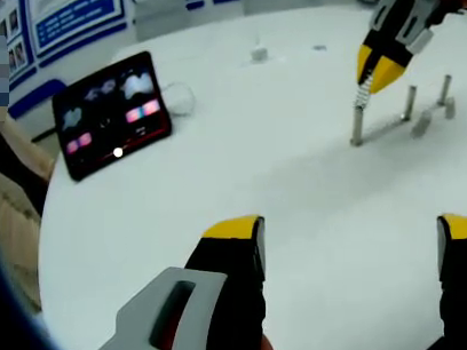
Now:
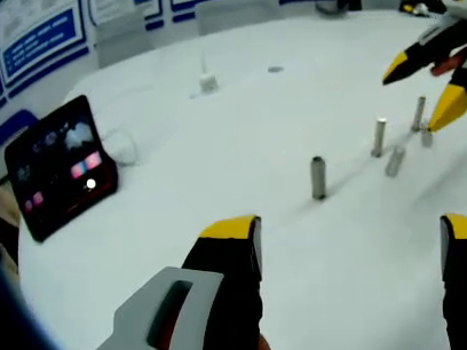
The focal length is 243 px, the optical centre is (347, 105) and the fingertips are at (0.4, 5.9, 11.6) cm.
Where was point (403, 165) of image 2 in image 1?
[428, 130]
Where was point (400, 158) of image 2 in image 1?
[426, 124]
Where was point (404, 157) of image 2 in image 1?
[430, 123]
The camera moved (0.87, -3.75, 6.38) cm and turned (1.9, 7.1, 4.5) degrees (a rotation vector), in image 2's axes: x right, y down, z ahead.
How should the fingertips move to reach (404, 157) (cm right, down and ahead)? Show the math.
Match in image 1: (430, 123)
Lens distortion: small
Without the rotation = (430, 123) rotated by (-1.9, -7.1, -4.5) degrees = (399, 125)
Disparity in y = 125 − 157 = -32 px
Pixels from centre = 125 − 105 = 20 px
Depth = (focal length × move down − pixels from centre × move ahead) ÷ disparity = (243 × (-3.75) − 20 × 6.38) ÷ (-32) = (-911.25 − 127.6) ÷ (-32) = -1038.85 ÷ (-32) = 32.5 cm
Right of the camera ≈ 8.0 cm
Down from the camera ≈ 7.2 cm
From the fingertips = (right, down, depth) − fingertips = (8.0, 7.2, 32.5) − (0.4, 5.9, 11.6) = (7.6, 1.3, 20.9) cm
Between the fingers? no
